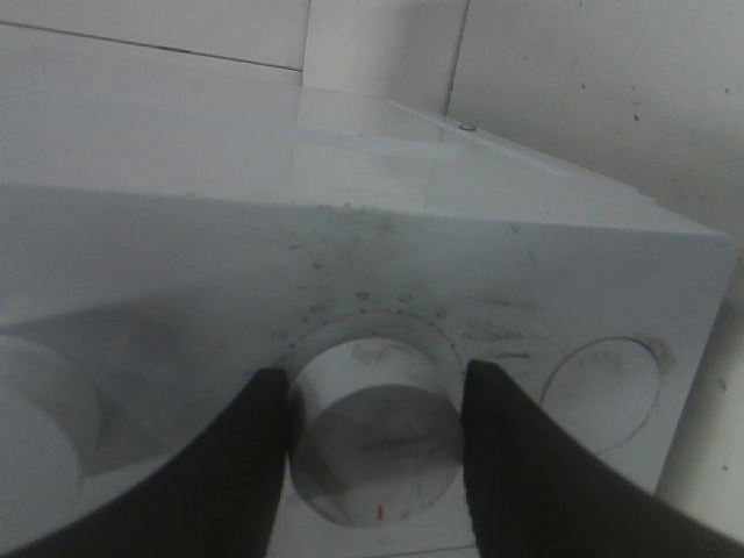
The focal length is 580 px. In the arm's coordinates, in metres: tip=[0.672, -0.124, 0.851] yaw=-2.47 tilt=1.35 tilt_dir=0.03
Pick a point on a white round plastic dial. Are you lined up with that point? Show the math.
White round plastic dial: at (372, 429)
Going straight down, the gripper lands at: (372, 407)
Gap right in the image ≈ 0.006 m
Gap up in the image ≈ -0.004 m
Image right, in the arm's axes = (cos(yaw), sin(yaw)) = (cos(-2.47), sin(-2.47)) = (-0.783, -0.622)
Image up, in the arm's axes = (-sin(yaw), cos(yaw)) = (0.622, -0.783)
Move = gap right × image right + gap up × image up = 0.006 × (-0.783, -0.622) + (-0.004) × (0.622, -0.783) = (-0.007, -0.001) m
Target = tip + move = (0.672, -0.124) + (-0.007, -0.001) = (0.665, -0.125) m
Length of the move = √((-0.007)² + (-0.001)²) = 0.007 m
Lined up (within 0.02 m)? 0.007 < 0.02, so yes
